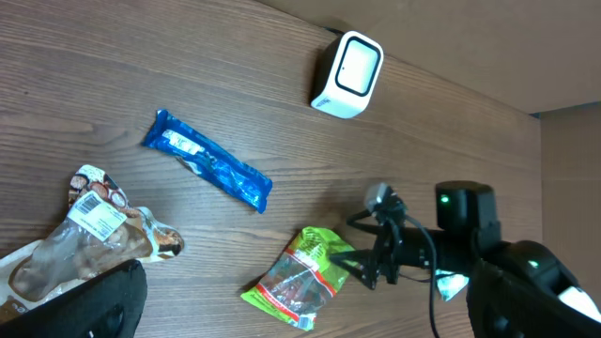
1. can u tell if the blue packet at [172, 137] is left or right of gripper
The blue packet at [172, 137] lies to the gripper's left.
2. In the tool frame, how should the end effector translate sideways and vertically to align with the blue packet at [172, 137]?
The alignment correction needed for the blue packet at [172, 137] in the gripper's frame is 0.171 metres to the left and 0.066 metres down.
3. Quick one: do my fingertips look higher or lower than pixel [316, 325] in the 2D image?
The fingertips are higher in the 2D image.
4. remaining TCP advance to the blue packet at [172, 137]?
Ignoring sideways offset, the blue packet at [172, 137] is ahead of the fingertips along the approach axis by 0.307 metres.
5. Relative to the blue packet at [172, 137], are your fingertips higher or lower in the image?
In the image, the fingertips appear lower than the blue packet at [172, 137].
